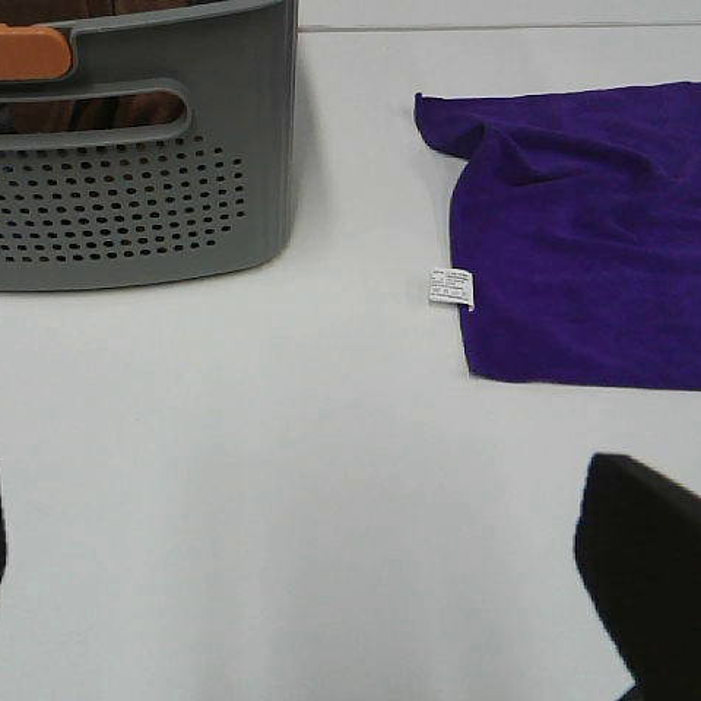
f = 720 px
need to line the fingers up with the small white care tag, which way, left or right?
right
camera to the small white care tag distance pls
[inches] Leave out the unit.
18
